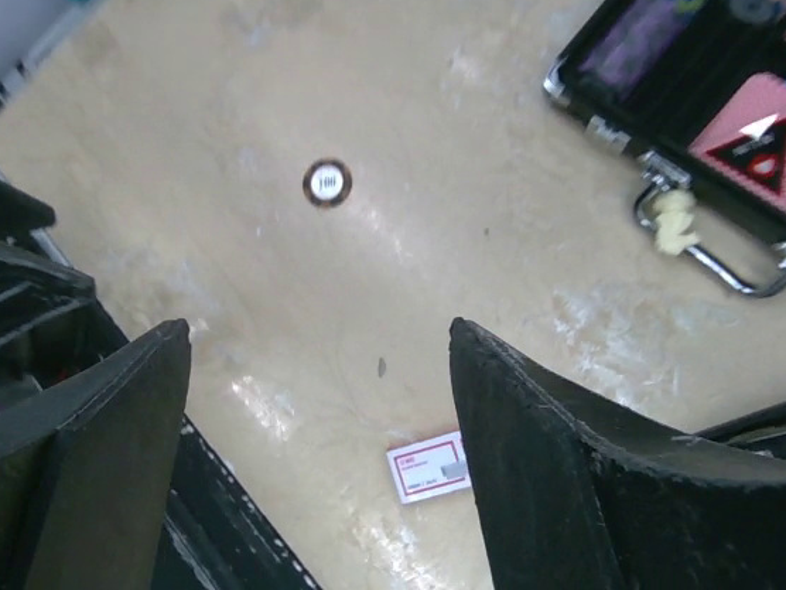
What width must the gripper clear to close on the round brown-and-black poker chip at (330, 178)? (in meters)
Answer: 0.039 meters wide.
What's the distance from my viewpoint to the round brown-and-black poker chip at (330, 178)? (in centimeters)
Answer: That's 48.9 centimeters.
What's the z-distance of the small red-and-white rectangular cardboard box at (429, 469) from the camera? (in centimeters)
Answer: 42.2 centimeters, roughly.
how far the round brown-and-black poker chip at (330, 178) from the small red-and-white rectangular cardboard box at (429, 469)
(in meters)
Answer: That's roughly 0.228 meters.
